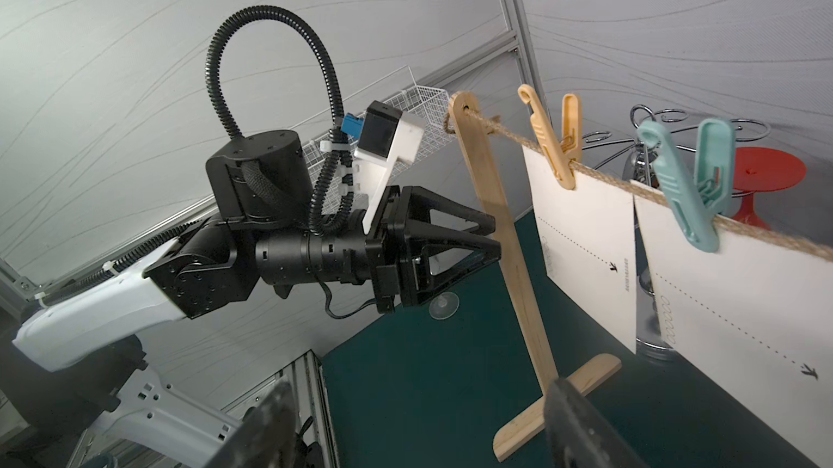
**What distance is the jute twine from the robot's fingertips? Reply in plain English.**
The gap is 186 mm.

